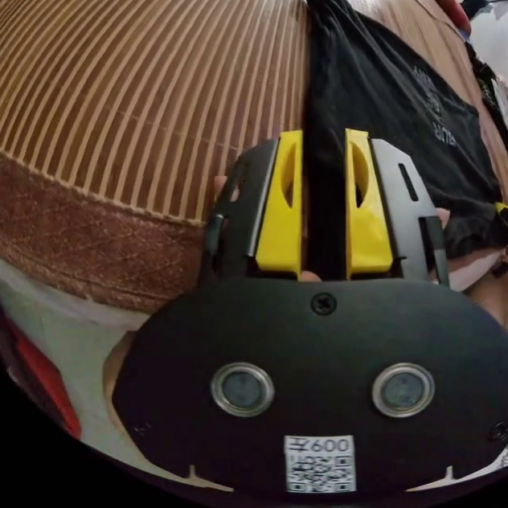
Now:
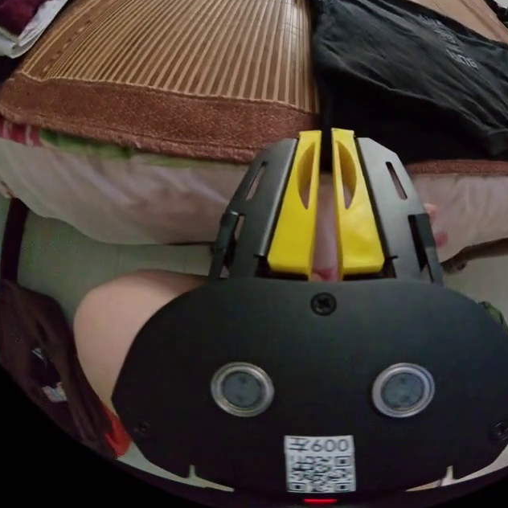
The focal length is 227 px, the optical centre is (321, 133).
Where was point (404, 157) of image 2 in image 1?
hidden
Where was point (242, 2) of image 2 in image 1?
[229, 8]
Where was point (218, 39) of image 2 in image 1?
[185, 84]
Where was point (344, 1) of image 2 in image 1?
[353, 42]
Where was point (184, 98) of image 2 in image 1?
[137, 212]
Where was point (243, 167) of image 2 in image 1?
hidden
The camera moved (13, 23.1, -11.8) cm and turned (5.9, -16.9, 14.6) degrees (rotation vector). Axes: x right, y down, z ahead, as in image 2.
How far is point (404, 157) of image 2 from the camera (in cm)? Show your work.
In image 1: hidden, so can't triangulate
Depth by eye ≈ 41.2 cm
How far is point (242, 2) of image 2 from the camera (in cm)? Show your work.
In image 1: (229, 8)
Lens distortion: too large to triangulate
Depth by eye ≈ 63.7 cm
